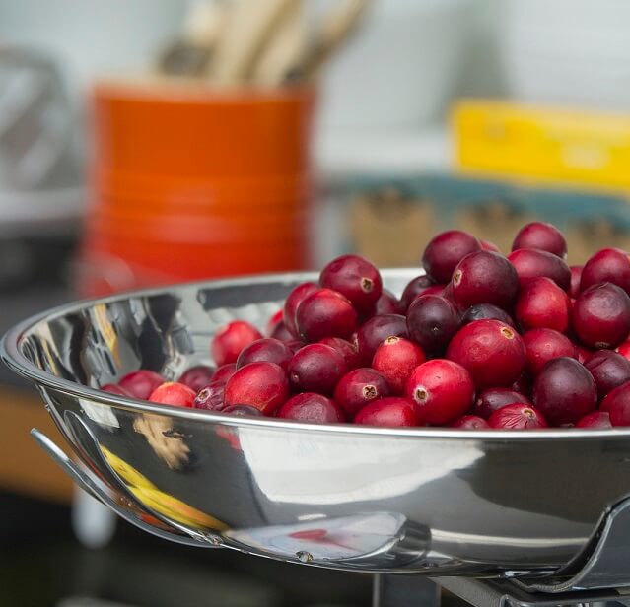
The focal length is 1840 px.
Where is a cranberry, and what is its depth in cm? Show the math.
Pixel: (489, 353)
Edge pixels: (454, 337), (523, 369)
Size in pixels = √((523 - 454)² + (369 - 337)²) = 76 px
Real size ≈ 2.0 cm
Depth = focal length × real size / size in pixels = 1840 × 2.0 / 76 = 48.4 cm
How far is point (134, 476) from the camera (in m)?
0.470
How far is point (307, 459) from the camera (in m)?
0.431
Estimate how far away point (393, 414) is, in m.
0.465
